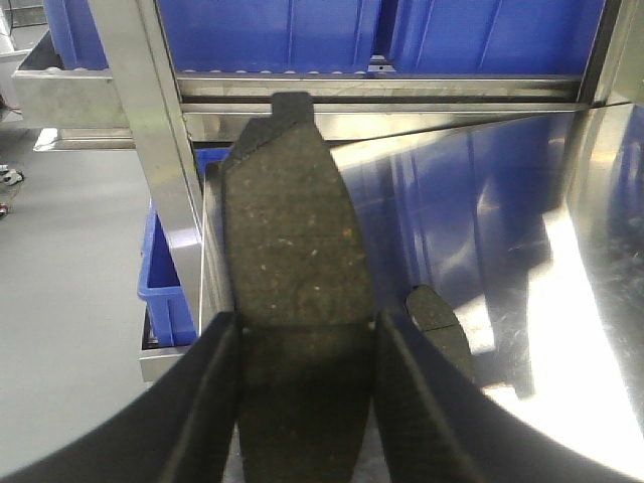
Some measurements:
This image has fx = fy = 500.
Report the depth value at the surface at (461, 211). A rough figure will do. It's roughly 54 cm from the lens.
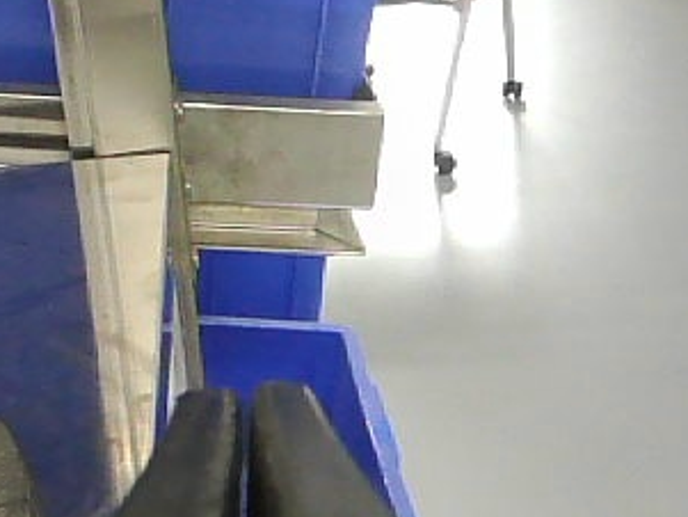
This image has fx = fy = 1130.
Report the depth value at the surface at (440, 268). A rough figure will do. It's roughly 279 cm from the lens.
